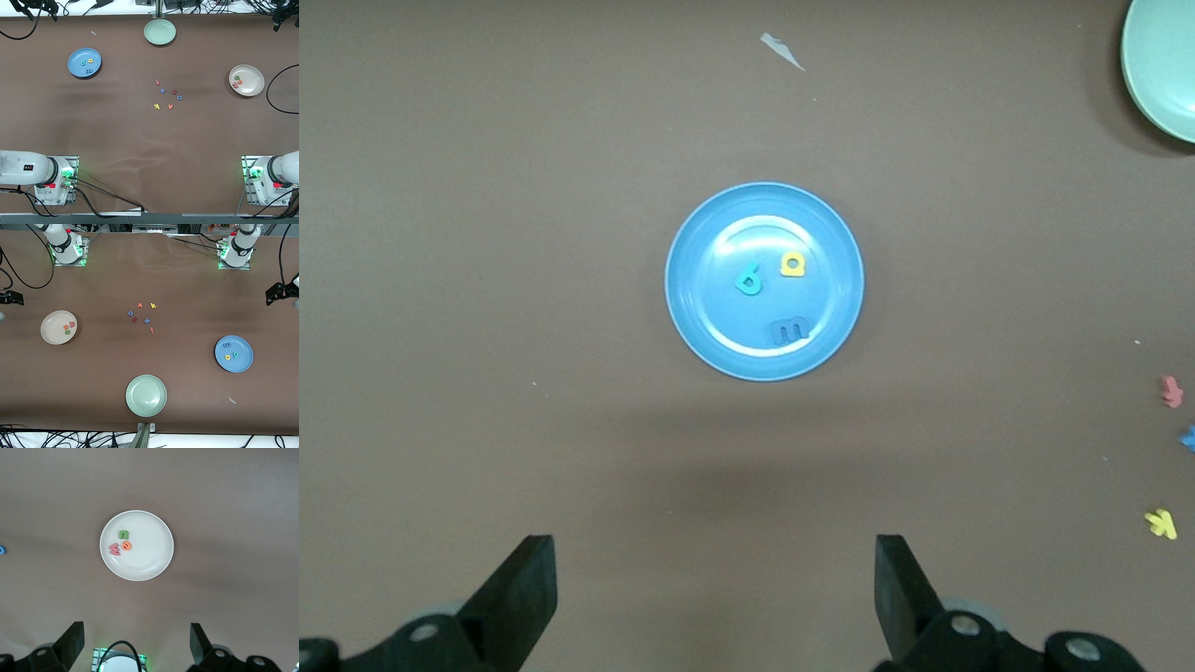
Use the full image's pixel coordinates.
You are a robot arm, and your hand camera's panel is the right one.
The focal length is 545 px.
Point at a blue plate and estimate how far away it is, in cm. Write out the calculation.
Location: (705, 301)
Opposite edges: (664, 282), (864, 282)
Apparent size = 864 - 664 = 200 px
True size ≈ 19.9 cm
Depth = focal length * true size / apparent size = 545 * 19.9 / 200 = 54.2 cm
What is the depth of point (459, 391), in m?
0.59
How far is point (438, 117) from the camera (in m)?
0.56
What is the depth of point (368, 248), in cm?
57.3
